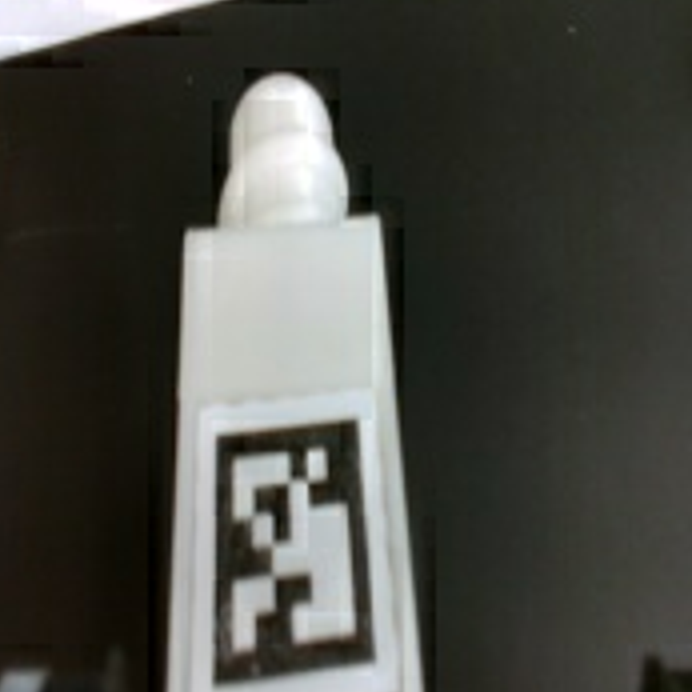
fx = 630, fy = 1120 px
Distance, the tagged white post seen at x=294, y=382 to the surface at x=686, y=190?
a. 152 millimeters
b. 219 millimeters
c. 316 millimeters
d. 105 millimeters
d.

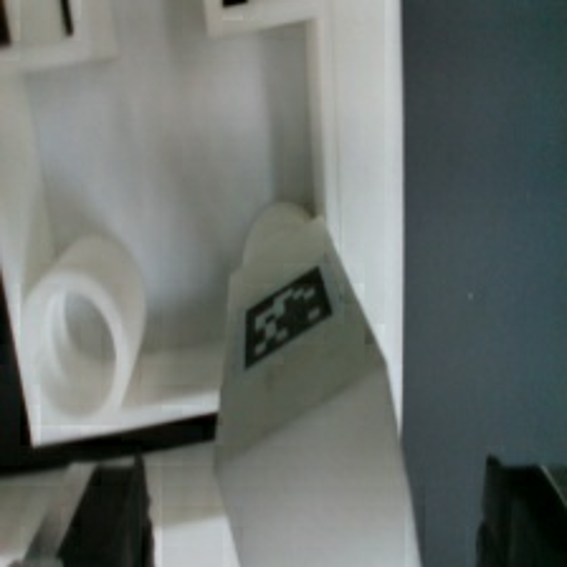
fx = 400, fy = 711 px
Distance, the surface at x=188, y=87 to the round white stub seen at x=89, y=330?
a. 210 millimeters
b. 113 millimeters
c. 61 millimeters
c.

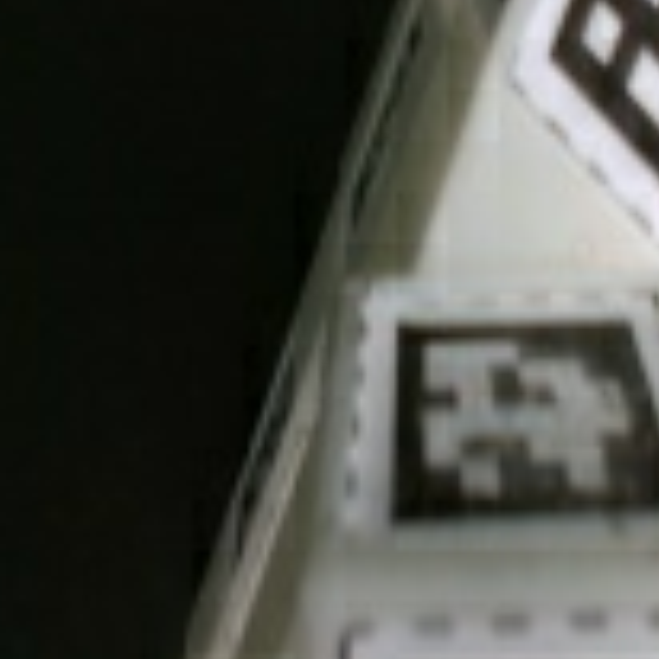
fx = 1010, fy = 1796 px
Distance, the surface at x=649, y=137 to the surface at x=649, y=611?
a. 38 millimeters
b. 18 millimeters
a.

